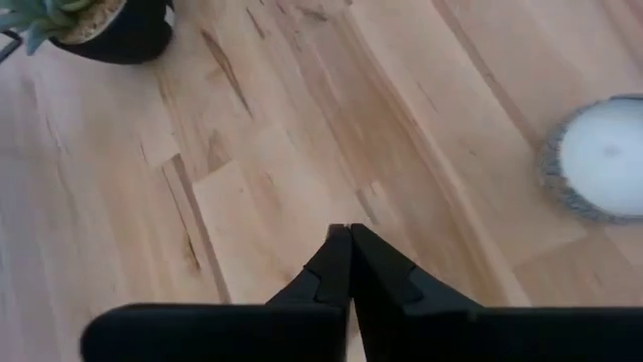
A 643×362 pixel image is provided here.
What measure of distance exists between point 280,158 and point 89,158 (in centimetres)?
19.7

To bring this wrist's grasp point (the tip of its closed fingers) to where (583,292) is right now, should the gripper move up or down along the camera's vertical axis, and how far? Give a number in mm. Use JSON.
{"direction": "down", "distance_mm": 39}

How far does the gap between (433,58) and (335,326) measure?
21.9cm

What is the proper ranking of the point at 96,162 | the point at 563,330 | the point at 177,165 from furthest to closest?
the point at 96,162 → the point at 177,165 → the point at 563,330

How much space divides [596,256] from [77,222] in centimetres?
39.2

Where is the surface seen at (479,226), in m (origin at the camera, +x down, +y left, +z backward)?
(0.025, -0.093, -0.194)

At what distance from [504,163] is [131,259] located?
0.952ft

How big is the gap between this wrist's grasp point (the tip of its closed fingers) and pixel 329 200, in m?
0.116

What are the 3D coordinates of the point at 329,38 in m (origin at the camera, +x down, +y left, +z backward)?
(-0.109, -0.004, -0.243)

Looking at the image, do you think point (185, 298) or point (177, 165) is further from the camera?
point (177, 165)

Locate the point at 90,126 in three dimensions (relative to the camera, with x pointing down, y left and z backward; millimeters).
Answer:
(-56, 222, -307)

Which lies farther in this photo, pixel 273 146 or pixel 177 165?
pixel 177 165

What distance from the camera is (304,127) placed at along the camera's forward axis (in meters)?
0.238

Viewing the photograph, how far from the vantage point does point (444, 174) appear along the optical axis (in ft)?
0.669

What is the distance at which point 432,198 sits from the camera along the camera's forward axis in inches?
8.04

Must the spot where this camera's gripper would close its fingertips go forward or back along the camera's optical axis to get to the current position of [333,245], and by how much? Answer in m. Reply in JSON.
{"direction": "back", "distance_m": 0.024}

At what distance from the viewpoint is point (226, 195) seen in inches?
9.85

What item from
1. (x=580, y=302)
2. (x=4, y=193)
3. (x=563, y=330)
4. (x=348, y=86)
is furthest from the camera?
(x=4, y=193)

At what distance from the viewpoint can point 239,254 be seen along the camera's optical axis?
9.44 inches

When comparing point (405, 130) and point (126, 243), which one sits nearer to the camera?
point (405, 130)

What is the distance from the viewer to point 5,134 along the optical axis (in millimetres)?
345

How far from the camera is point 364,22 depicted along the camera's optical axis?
236 millimetres

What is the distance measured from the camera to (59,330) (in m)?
0.283

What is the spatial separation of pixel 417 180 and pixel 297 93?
0.109m

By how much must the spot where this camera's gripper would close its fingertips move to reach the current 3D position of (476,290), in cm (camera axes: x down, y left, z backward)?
(4.3, -7.9, -8.0)

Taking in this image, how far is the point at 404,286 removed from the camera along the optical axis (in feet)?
0.211

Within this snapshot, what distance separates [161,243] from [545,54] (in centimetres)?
30.3
